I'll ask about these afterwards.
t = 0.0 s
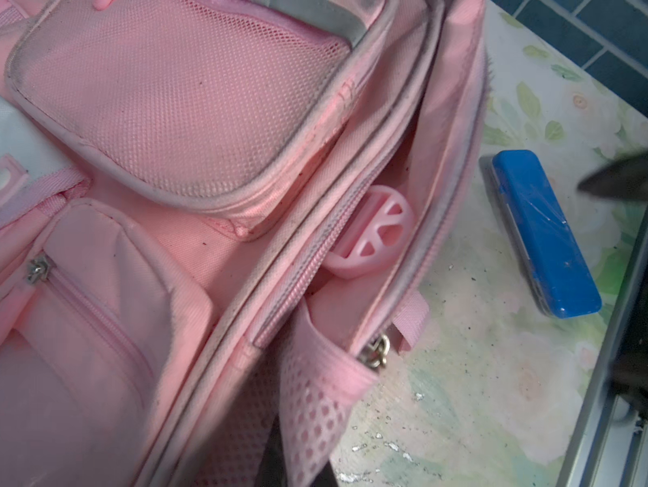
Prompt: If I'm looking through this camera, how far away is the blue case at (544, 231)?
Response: About 0.254 m

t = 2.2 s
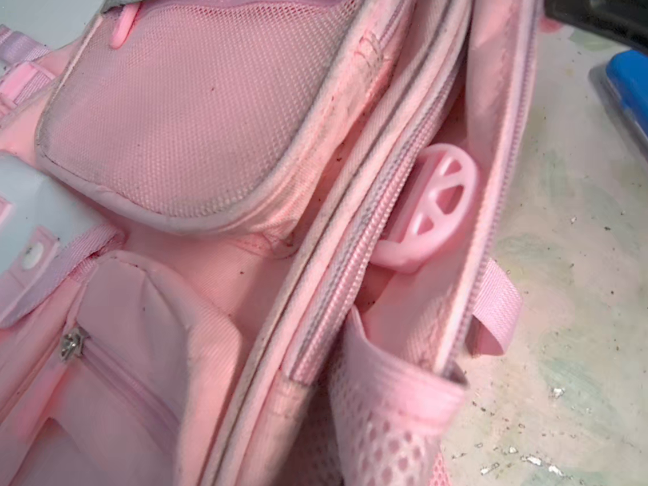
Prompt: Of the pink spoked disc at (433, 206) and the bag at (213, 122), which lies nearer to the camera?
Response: The pink spoked disc

